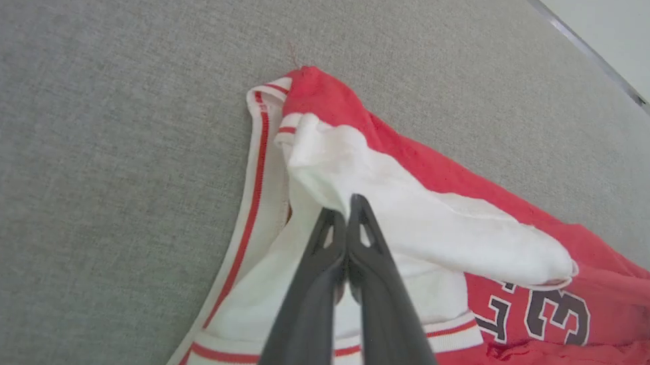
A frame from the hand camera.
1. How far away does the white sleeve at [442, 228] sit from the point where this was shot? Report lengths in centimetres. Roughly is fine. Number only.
16
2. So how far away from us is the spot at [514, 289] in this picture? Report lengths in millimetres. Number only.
220
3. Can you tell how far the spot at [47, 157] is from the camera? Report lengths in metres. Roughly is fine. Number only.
0.13
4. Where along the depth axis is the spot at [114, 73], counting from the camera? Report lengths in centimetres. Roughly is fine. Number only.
15
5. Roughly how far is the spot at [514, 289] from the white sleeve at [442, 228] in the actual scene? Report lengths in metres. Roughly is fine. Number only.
0.11
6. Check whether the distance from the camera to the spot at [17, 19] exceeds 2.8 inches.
Yep
